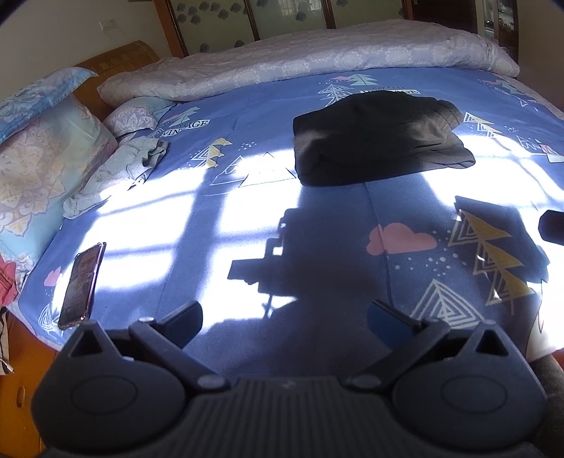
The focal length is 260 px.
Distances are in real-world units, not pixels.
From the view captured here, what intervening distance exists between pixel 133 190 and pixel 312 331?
483 millimetres

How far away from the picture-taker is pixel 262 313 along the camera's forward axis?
0.775 ft

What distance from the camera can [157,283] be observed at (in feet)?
0.95

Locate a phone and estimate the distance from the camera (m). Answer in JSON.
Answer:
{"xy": [81, 285], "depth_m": 0.307}

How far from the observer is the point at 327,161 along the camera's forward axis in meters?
0.32

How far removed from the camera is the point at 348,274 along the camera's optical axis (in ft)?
0.80

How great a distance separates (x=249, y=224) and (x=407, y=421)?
30.1 centimetres

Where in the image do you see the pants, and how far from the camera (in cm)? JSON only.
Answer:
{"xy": [377, 144], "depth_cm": 32.2}

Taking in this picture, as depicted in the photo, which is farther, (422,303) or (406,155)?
(406,155)

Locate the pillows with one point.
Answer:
(39, 159)

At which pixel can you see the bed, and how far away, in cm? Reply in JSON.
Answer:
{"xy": [247, 116], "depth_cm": 59.8}

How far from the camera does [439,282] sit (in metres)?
0.21

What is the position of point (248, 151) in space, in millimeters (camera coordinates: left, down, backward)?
(74, -170, -468)

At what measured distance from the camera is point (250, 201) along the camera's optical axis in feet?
1.18

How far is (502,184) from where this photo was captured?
279 mm

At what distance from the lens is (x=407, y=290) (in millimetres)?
213

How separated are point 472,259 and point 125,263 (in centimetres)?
43.7

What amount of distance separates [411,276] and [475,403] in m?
0.19

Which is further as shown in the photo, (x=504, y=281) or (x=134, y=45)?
(x=134, y=45)

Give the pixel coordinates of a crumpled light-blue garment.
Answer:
[116, 169]

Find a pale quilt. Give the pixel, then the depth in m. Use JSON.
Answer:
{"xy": [300, 60], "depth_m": 0.753}

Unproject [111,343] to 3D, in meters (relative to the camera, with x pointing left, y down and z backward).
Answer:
(0.059, 0.033, -0.068)

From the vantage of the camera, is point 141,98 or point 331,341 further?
point 141,98
